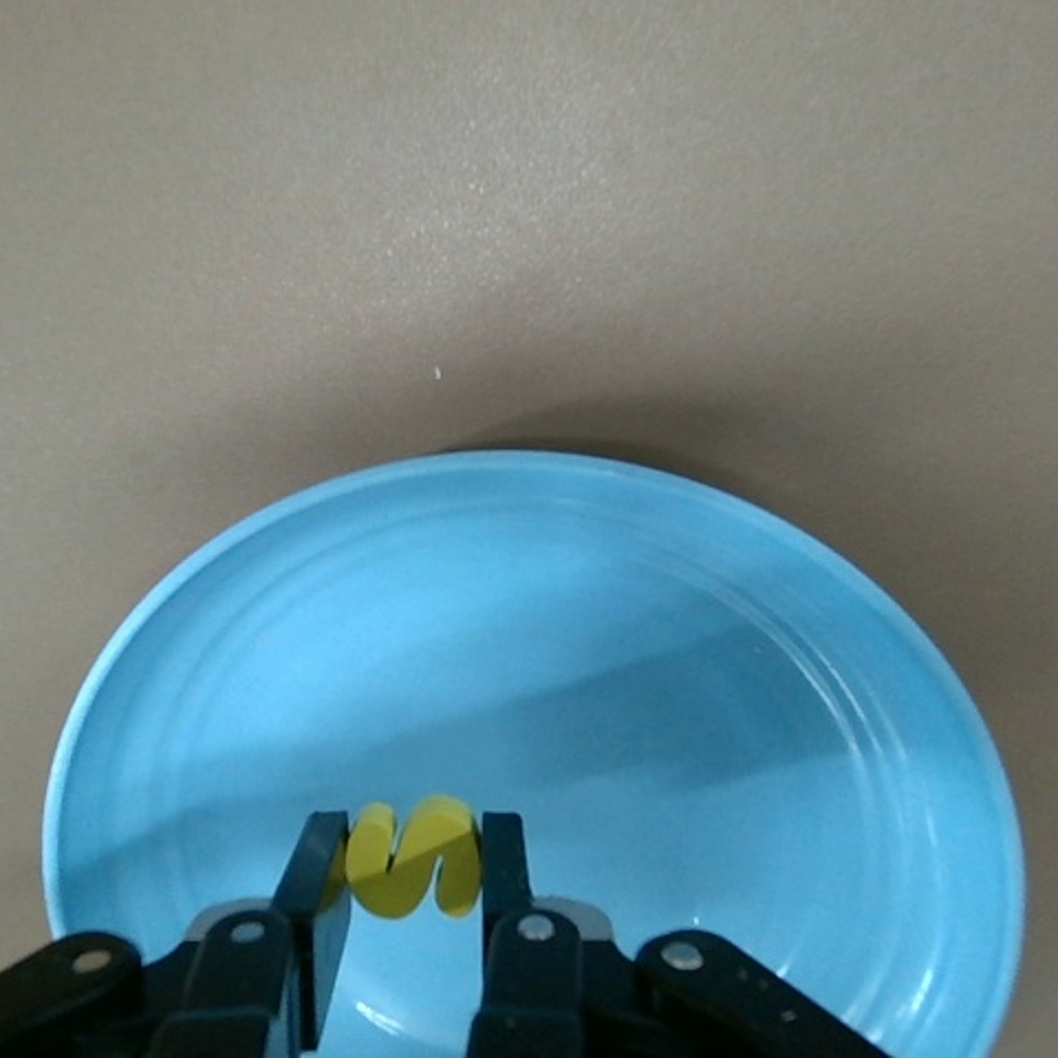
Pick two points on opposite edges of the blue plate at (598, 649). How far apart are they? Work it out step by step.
Physical size ≈ 17.6 cm
Edges: (90, 671), (1008, 790)
Apparent size = √((1008 − 90)² + (790 − 671)²) = 926 px
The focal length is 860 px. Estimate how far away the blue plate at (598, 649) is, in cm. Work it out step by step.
Depth = focal length × physical size ÷ apparent size = 860 × 17.6 ÷ 926 = 16.3 cm
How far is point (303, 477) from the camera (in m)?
0.18
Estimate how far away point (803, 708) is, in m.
0.17
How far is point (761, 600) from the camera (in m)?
0.16
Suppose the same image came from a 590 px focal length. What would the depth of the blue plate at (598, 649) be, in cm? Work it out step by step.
Depth = focal length × physical size ÷ apparent size = 590 × 17.6 ÷ 926 = 11.2 cm
